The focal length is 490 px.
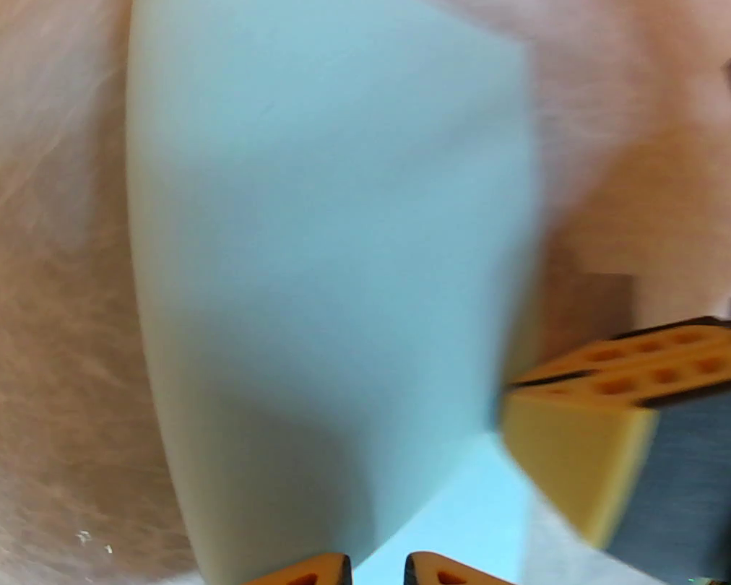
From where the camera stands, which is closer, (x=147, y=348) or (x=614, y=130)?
(x=147, y=348)

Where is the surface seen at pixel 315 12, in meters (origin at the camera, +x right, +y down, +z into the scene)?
(-0.010, -0.056, 0.085)

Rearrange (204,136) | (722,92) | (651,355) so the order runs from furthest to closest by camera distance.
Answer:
1. (722,92)
2. (651,355)
3. (204,136)

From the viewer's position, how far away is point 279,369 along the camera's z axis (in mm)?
92

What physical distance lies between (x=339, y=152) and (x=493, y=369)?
0.063 metres

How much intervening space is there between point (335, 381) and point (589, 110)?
100 mm

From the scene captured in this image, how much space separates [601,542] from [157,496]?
0.310 feet

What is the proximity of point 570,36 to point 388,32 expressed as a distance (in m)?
0.059

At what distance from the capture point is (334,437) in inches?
3.90

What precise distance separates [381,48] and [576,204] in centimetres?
6.6

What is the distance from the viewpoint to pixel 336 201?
9.2 cm

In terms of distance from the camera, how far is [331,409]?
9.8 cm

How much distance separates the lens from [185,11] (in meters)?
0.074

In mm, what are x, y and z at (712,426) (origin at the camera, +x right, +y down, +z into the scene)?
(69, 25, 74)

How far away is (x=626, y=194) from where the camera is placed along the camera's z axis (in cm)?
12.9

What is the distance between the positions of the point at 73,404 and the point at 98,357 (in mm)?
11

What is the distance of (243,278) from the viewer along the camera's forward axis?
0.285ft

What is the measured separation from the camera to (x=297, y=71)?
0.085 metres

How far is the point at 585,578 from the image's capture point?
15.6 cm

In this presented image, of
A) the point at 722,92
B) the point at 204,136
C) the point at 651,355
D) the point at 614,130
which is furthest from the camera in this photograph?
the point at 722,92

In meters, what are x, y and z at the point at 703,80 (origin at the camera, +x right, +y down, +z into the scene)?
(0.140, -0.091, 0.147)

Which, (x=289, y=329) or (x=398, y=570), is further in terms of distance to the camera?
(x=398, y=570)

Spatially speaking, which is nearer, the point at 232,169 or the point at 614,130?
the point at 232,169
